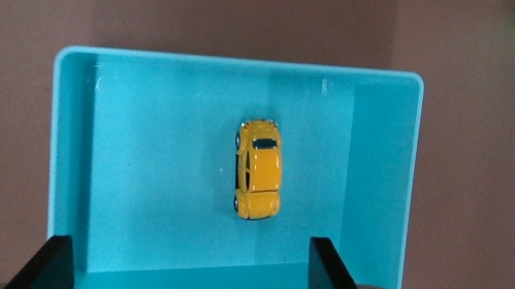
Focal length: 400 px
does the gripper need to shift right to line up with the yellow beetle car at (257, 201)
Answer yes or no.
Yes.

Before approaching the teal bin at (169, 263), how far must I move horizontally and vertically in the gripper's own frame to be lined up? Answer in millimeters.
Left: 42 mm and down: 142 mm.

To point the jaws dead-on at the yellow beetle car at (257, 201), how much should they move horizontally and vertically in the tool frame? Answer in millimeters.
Right: 49 mm and down: 66 mm.

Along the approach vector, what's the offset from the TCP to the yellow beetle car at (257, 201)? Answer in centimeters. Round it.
23 cm.

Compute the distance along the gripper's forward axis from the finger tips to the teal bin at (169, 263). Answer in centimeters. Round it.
25 cm.

